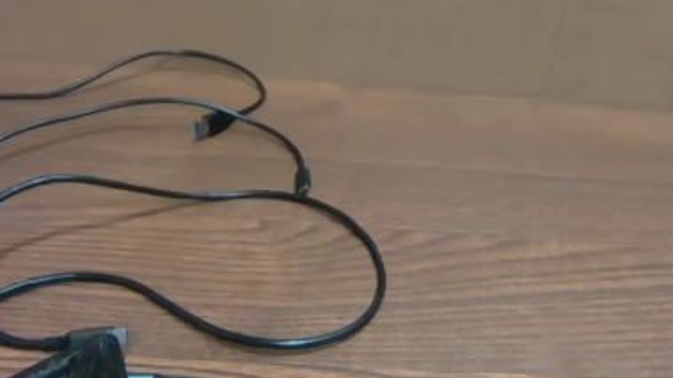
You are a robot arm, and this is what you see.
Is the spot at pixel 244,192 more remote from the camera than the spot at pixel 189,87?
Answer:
No
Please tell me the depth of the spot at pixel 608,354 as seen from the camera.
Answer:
The depth is 306 mm.
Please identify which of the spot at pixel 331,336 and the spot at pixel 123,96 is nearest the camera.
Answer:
The spot at pixel 331,336, I think.
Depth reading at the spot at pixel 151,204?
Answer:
That's 425 mm.
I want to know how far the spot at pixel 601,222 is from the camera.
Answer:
About 410 mm from the camera.
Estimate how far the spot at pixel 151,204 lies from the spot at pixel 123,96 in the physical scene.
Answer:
Looks like 193 mm.
